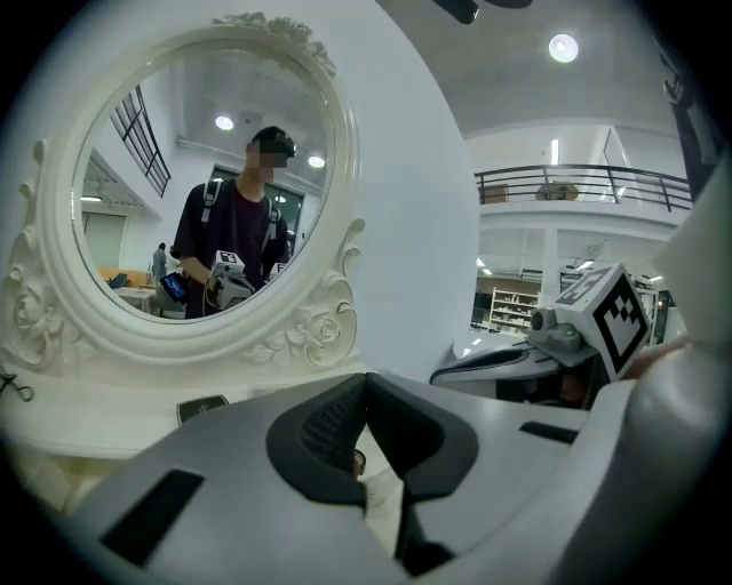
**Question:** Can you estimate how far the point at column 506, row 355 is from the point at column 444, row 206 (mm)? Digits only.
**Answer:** 766

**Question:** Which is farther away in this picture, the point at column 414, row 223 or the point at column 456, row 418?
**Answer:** point at column 414, row 223

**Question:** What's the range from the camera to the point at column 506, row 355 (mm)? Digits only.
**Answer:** 136

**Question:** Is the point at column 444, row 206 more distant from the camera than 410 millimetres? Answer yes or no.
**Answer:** Yes

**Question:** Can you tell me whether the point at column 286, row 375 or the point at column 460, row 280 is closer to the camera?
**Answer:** point at column 286, row 375

